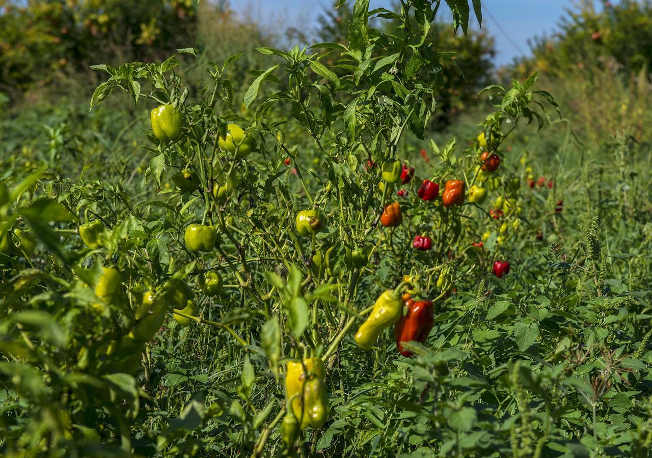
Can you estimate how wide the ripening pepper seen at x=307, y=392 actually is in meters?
approx. 0.06 m

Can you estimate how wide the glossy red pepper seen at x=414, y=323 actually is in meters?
approx. 0.05 m

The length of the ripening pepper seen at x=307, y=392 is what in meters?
approx. 0.09 m

